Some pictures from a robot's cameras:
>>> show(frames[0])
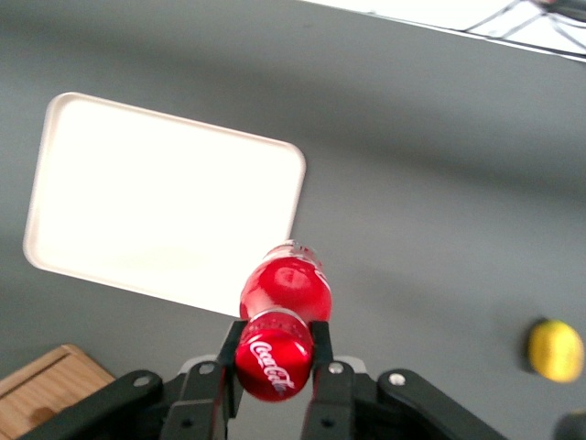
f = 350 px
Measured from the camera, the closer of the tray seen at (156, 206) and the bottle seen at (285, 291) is the bottle.
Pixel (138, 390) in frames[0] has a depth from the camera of 3.9 in.
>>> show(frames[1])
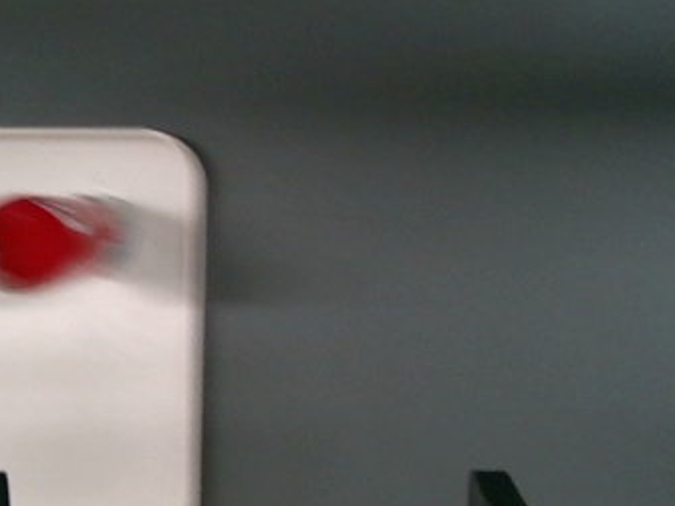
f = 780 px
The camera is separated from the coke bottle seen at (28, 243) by 14.4 in.
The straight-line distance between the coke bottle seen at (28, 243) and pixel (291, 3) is 8.7 in.
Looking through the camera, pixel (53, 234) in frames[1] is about 14.8 in away.
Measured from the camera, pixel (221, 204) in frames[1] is 19.0 in away.
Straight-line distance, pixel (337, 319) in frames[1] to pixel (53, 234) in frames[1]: 7.3 in.
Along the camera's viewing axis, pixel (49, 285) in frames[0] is 20.7 in out.
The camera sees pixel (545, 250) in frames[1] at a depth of 19.0 in.
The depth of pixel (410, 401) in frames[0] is 3.6 in.
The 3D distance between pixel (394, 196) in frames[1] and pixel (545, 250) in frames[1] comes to 3.8 in.
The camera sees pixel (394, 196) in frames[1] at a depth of 18.9 in.
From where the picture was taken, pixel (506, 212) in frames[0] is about 20.2 in away.
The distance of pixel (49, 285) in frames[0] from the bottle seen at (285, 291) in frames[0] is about 20.5 in.
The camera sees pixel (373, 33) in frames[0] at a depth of 19.5 in.
